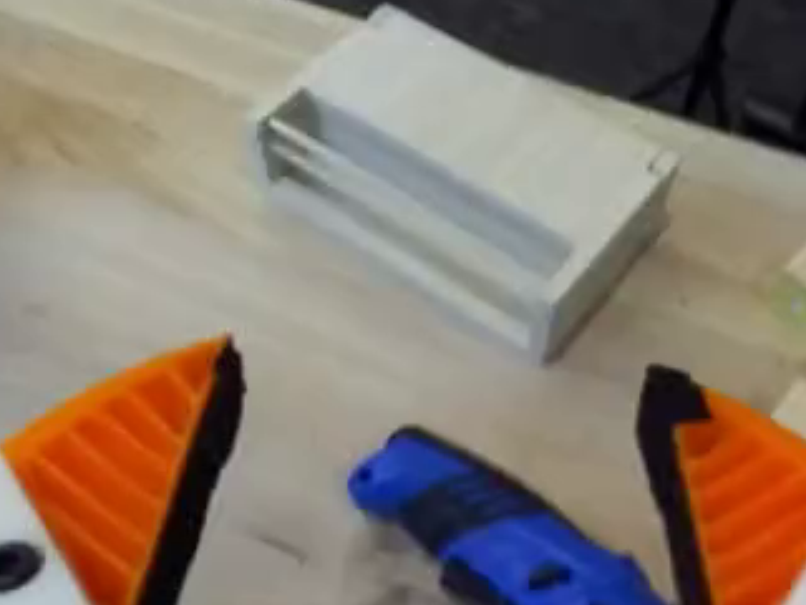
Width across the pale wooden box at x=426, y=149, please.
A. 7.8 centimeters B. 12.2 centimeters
B
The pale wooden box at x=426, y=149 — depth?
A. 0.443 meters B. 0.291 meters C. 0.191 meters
A
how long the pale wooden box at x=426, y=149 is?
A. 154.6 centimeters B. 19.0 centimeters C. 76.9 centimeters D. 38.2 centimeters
B
